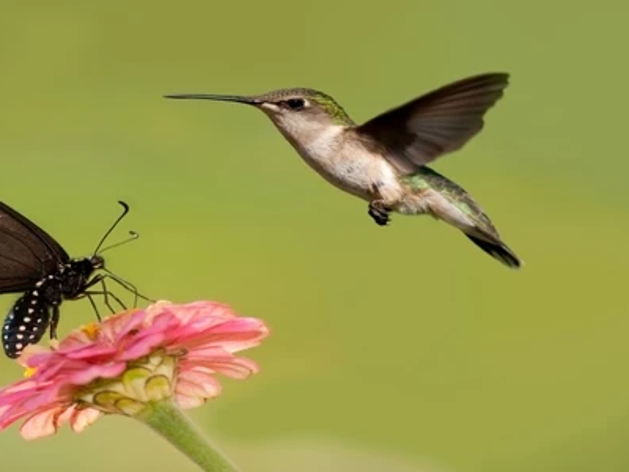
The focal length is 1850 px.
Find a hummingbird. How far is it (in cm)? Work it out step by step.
Location: (392, 148)
Edges: (169, 95), (518, 258)
Span in pixels = √((518 - 169)² + (258 - 95)²) = 385 px
Physical span ≈ 7.4 cm
Distance from the camera = focal length × physical span / span in pixels = 1850 × 7.4 / 385 = 35.6 cm
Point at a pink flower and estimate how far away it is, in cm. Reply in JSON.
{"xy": [128, 368], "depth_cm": 33.5}
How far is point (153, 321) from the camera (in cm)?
32.5
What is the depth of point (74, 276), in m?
0.404
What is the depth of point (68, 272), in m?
0.403
